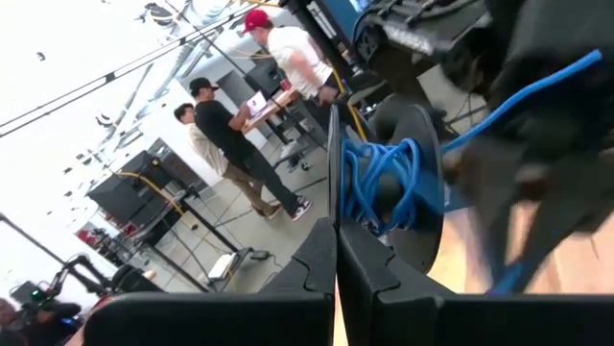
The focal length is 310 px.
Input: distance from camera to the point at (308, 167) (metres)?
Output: It's roughly 3.87 meters from the lens.
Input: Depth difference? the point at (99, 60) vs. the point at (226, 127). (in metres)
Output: 0.52 meters behind.
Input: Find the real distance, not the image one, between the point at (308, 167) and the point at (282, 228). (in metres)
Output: It's about 0.97 meters.
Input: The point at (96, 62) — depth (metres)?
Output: Maybe 3.33 meters.
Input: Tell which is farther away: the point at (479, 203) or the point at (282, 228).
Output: The farther one is the point at (282, 228).
